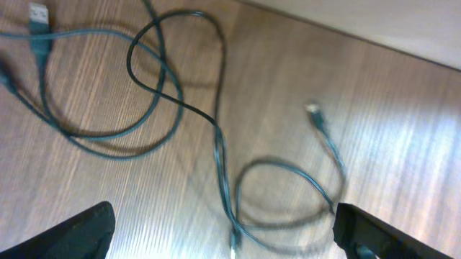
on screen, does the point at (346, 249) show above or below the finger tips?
below

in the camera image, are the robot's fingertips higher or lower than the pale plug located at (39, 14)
lower

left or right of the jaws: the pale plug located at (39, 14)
left

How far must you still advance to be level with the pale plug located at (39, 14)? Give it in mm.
~156 millimetres

